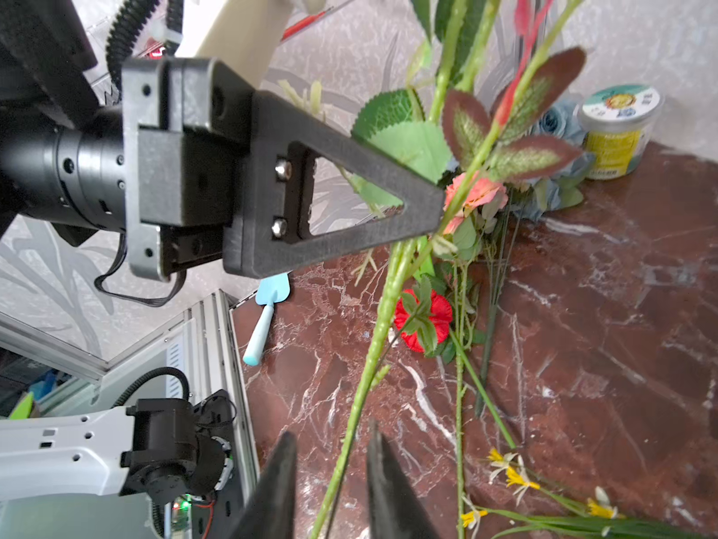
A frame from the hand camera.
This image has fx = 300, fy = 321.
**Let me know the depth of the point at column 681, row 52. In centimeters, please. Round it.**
44 cm

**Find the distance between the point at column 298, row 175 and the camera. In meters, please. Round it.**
0.13 m

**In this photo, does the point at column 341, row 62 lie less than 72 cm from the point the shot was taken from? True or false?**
True

